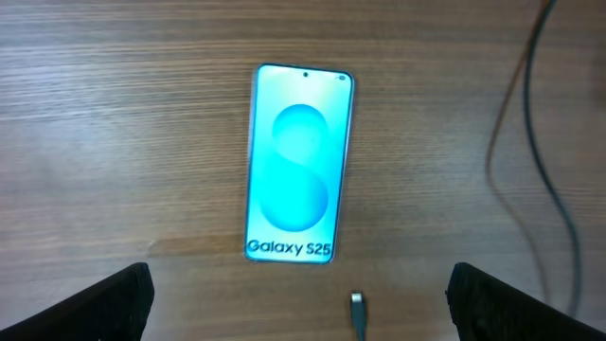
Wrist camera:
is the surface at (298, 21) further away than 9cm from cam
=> yes
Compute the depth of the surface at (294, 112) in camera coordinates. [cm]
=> 22.0cm
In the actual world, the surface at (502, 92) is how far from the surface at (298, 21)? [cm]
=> 16.9cm
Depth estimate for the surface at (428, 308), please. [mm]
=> 268mm
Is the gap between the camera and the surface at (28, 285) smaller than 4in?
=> no
